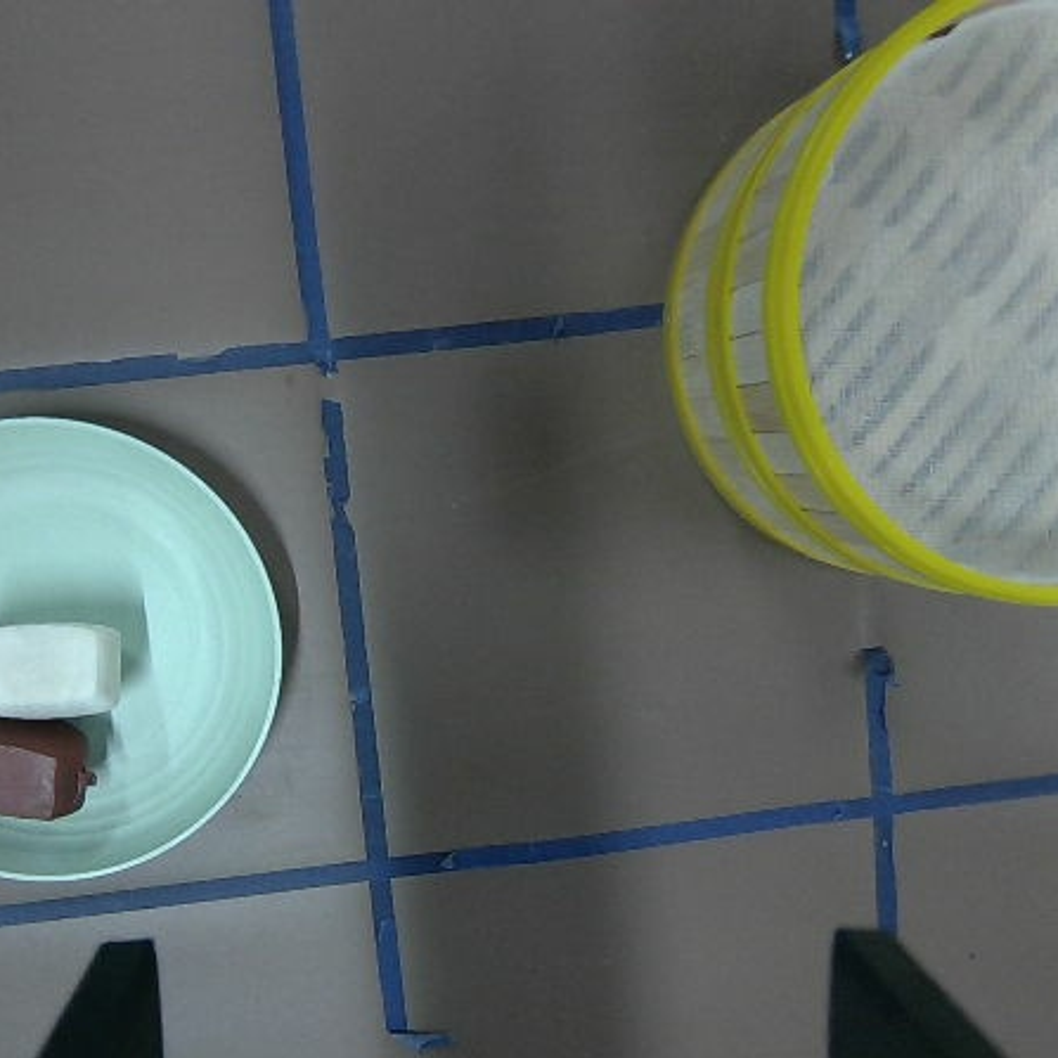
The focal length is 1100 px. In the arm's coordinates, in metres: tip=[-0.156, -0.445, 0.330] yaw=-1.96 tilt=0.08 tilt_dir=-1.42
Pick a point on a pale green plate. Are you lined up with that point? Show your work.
Pale green plate: at (20, 519)
Going straight down, the gripper lands at: (385, 645)
Error right in the image: about -0.159 m
Error up in the image: about 0.061 m
Image right, in the arm's axes = (cos(yaw), sin(yaw)) = (cos(-1.96), sin(-1.96)) = (-0.379, -0.925)
Image up, in the arm's axes = (-sin(yaw), cos(yaw)) = (0.925, -0.379)
Move = error right * image right + error up * image up = -0.159 * (-0.379, -0.925) + 0.061 * (0.925, -0.379) = (0.117, 0.124) m
Target = tip + move = (-0.156, -0.445) + (0.117, 0.124) = (-0.039, -0.321) m
Distance to move = sqrt(0.117^2 + 0.124^2) = 0.170 m
Lined up (within 0.02 m)? 0.170 >= 0.02, so no
